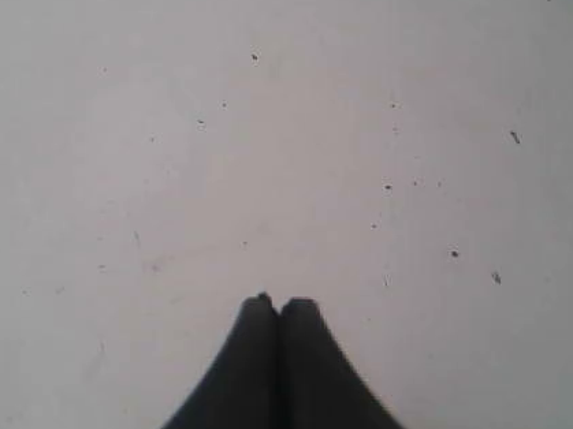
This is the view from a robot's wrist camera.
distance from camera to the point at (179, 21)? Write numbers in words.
Thirty-nine centimetres.

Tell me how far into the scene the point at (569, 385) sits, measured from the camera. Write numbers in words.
Twenty-four centimetres.

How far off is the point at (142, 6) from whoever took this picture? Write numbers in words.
Forty centimetres.

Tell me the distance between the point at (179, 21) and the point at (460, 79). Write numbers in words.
Sixteen centimetres.

